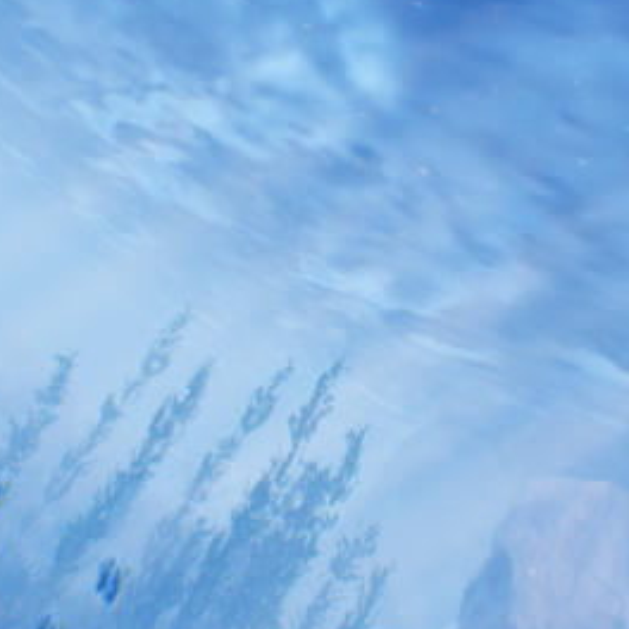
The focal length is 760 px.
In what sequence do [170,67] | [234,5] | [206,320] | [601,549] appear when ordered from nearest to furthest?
[234,5], [170,67], [601,549], [206,320]

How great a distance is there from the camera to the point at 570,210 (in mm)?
13968

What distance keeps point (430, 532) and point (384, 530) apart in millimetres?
2108

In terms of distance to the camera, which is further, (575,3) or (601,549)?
(601,549)

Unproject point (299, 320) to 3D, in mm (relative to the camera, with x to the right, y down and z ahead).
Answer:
(-634, 167, 36860)

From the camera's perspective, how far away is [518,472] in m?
26.4

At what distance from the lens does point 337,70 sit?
1433cm

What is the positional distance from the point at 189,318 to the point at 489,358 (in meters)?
37.3

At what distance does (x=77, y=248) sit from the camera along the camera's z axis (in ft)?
197

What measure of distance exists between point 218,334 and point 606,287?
44509 millimetres

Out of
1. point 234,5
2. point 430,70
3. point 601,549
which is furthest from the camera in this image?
point 601,549

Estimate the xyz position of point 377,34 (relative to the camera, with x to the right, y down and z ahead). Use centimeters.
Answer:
(109, -475, 1254)

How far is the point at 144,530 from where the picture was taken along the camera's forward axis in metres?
30.4

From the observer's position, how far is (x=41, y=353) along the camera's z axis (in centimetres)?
4483

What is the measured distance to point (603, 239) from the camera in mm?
14192

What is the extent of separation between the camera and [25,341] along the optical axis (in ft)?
146

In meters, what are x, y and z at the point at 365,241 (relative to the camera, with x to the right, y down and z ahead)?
(1.54, -2.16, 21.86)

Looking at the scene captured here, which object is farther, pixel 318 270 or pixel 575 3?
pixel 318 270

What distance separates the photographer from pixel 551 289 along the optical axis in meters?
17.5

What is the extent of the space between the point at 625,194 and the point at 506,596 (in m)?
10.7

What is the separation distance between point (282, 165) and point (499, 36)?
10092 mm

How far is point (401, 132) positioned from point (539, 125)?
350 centimetres
